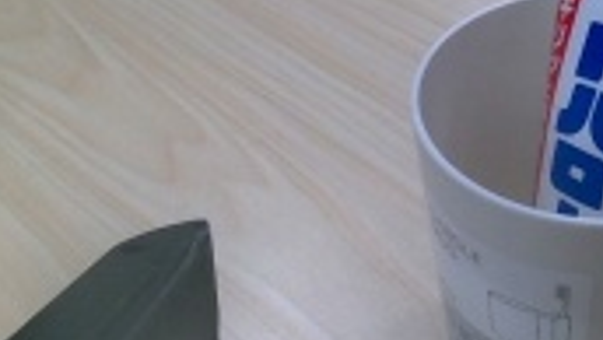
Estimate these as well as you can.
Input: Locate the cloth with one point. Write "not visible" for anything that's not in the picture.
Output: not visible
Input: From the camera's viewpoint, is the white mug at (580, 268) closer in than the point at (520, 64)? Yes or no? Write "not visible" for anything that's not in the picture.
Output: yes
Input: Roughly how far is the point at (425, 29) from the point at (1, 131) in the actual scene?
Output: around 18.2 centimetres
